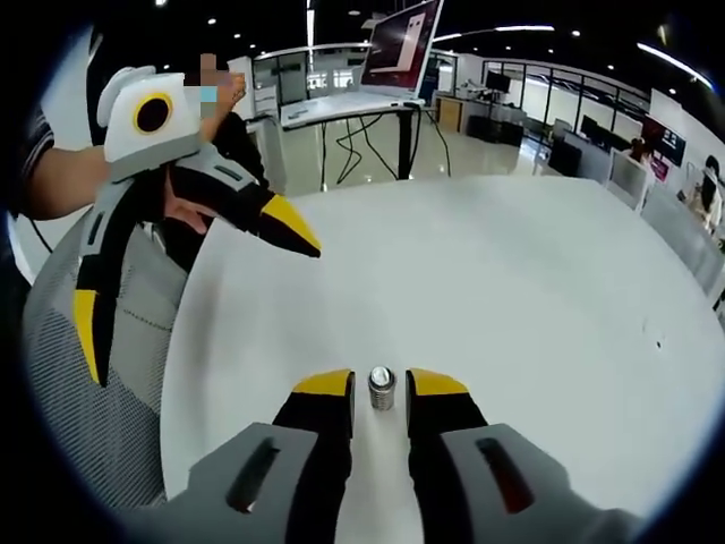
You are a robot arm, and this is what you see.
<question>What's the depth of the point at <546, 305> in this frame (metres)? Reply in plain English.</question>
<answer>The point at <546, 305> sits 0.213 meters from the camera.</answer>
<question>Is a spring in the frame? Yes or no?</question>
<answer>yes</answer>
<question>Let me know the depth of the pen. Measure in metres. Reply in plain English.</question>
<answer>I don't see any pen in this image.</answer>
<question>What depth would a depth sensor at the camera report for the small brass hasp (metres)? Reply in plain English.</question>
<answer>I can't see the small brass hasp here.</answer>
